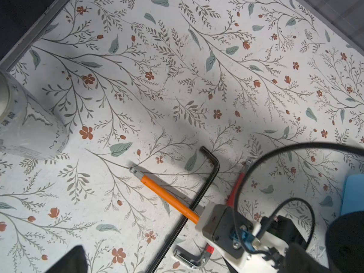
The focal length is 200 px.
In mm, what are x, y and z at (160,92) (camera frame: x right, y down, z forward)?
(-34, -67, 331)

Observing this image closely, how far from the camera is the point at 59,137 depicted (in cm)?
24.6

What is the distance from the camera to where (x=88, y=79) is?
0.306 m

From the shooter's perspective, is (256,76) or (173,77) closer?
(173,77)

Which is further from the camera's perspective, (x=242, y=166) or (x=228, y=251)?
(x=242, y=166)

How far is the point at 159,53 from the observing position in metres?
0.344

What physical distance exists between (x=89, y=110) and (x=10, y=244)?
18.1 cm

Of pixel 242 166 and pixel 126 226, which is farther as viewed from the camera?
pixel 242 166

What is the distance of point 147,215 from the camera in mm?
291

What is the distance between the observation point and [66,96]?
0.293 metres

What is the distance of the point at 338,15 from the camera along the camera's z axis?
48.6cm

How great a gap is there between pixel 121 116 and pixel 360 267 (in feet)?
0.957

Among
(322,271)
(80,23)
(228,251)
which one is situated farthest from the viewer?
(80,23)

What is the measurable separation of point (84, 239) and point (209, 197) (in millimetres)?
183

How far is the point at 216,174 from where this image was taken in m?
0.328

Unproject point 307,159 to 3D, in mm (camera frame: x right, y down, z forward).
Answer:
(242, 43, 384)

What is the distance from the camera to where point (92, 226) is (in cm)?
27.1

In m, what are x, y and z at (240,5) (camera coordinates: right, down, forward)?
(0.119, -0.244, 0.410)

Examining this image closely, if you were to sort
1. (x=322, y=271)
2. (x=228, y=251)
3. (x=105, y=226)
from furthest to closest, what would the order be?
(x=105, y=226) > (x=228, y=251) > (x=322, y=271)

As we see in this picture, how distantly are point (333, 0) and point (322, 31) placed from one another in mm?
79

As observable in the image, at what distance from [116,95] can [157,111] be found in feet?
0.217

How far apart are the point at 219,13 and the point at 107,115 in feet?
0.921

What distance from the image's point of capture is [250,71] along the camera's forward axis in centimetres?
38.6
